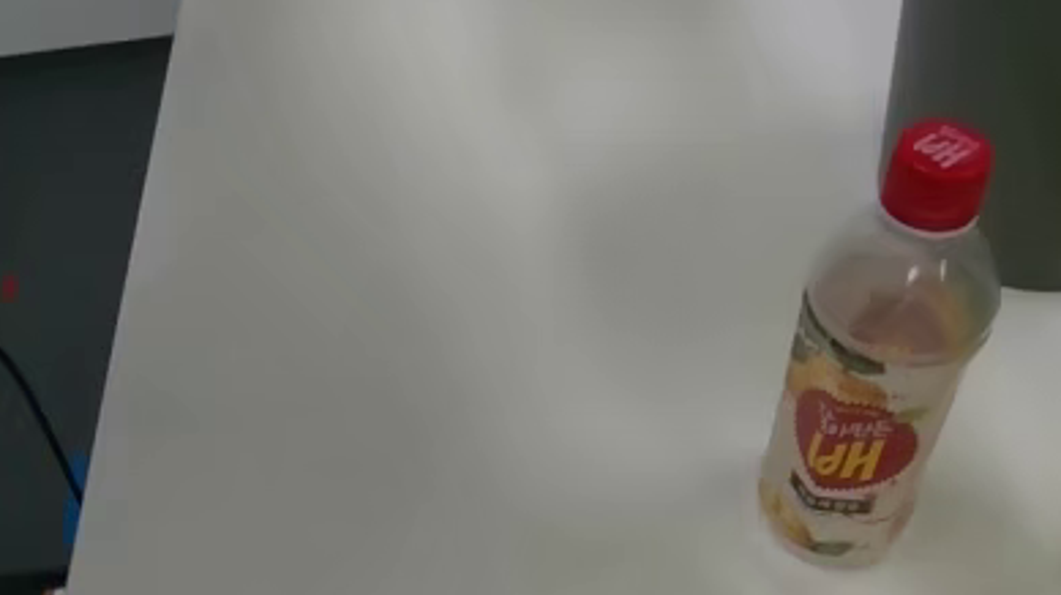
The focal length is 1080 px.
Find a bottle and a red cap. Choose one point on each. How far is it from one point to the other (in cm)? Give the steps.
Bottle: at (887, 331), depth ≈ 36.4 cm
Red cap: at (936, 173), depth ≈ 33.0 cm
Offset across the image ≈ 4.8 cm
Depth offset = 36.4 - 33.0 = 3.4 cm
Total distance = √(offset across the image² + depth offset²) = √(4.8² + 3.4²) = 5.9 cm
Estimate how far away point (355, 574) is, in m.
0.481
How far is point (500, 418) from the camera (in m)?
0.538
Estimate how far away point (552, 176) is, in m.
0.655
